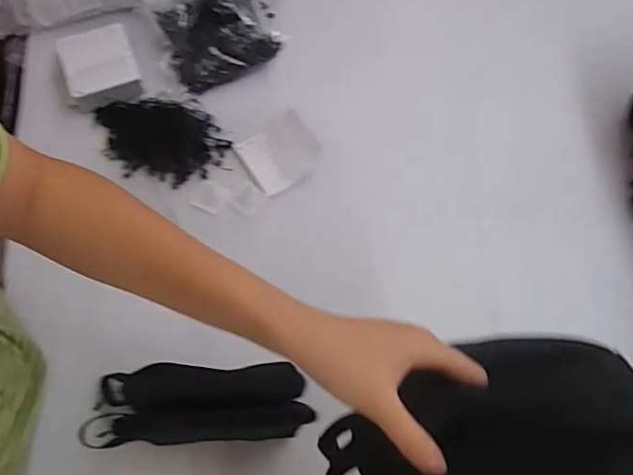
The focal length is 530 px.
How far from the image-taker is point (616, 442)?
0.307m

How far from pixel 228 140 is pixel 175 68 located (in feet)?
0.461

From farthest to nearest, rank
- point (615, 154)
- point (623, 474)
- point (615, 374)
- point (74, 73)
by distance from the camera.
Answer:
point (615, 154), point (74, 73), point (615, 374), point (623, 474)

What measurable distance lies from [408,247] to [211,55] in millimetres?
414

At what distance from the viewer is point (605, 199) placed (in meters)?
0.754

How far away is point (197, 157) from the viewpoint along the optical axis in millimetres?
706

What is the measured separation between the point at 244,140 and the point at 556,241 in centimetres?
45.8

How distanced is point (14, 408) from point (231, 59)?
0.509m

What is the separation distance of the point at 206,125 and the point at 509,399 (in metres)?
0.530

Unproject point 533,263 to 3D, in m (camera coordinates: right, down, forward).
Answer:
(0.306, 0.038, 0.778)

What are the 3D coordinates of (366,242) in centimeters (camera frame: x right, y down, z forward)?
(7.9, 0.9, 87.1)

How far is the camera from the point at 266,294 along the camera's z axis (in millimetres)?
333

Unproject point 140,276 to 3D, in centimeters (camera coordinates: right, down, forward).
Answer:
(-12.1, 2.7, 35.3)

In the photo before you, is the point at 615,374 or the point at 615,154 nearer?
the point at 615,374

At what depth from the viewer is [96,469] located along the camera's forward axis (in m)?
0.539

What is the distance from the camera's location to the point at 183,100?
0.736 m

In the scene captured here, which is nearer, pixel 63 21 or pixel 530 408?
pixel 530 408

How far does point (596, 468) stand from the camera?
302 millimetres

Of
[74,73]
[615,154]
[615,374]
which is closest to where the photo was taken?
[615,374]

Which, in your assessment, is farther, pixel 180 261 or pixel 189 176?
pixel 189 176

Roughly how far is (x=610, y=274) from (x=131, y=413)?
0.628 meters

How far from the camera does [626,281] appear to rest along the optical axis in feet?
2.365

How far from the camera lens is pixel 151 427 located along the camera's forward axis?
1.637 ft
